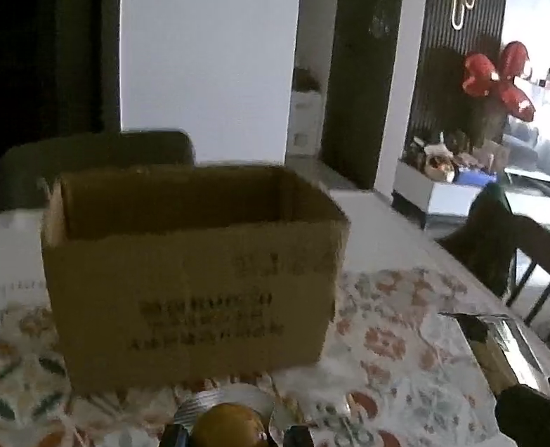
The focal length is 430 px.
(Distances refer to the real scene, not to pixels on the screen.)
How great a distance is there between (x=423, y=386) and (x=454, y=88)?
2.671 metres

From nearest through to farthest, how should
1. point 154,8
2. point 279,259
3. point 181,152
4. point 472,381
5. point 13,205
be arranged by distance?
point 279,259 < point 472,381 < point 13,205 < point 181,152 < point 154,8

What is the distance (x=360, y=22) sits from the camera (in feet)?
10.271

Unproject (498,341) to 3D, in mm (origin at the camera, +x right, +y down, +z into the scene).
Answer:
(86, 40, 145)

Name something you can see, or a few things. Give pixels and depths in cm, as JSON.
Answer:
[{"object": "cardboard box", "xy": [196, 273], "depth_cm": 30.5}]

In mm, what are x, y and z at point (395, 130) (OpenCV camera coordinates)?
(801, -650, 2797)

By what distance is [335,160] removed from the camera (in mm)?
3623

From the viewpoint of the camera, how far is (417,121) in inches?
104.47

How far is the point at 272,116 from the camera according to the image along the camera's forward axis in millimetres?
1565

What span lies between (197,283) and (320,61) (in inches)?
147.17

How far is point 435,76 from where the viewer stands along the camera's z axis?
254.2 centimetres

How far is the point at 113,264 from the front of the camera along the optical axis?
279 mm

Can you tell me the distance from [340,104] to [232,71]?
220.4cm

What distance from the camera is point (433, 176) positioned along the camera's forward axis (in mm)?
2389

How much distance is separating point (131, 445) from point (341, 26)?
12.046 ft

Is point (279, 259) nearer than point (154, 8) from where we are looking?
Yes

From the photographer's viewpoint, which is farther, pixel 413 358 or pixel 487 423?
pixel 413 358

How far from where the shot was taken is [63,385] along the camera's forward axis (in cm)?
33.3
